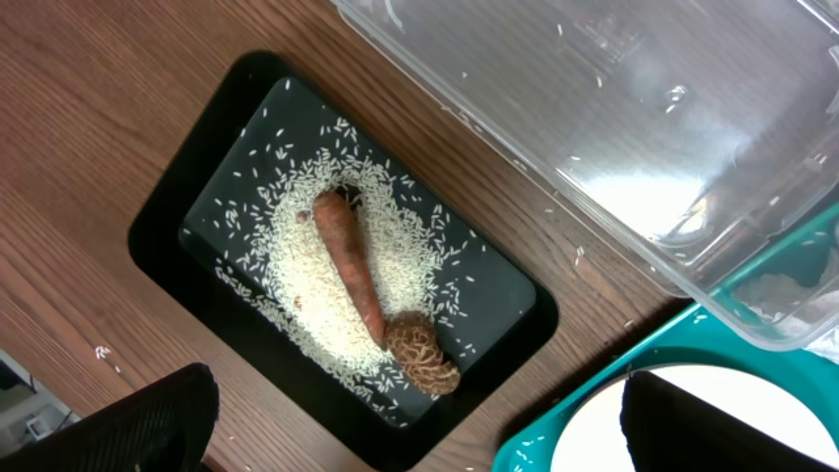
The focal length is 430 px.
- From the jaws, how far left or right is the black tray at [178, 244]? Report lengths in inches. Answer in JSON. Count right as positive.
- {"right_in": -7.8}
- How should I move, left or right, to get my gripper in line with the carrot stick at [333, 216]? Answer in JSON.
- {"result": "left"}
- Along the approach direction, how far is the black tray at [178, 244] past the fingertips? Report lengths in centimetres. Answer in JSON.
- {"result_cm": 23.7}
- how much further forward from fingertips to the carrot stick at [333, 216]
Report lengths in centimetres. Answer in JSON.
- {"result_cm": 20.1}
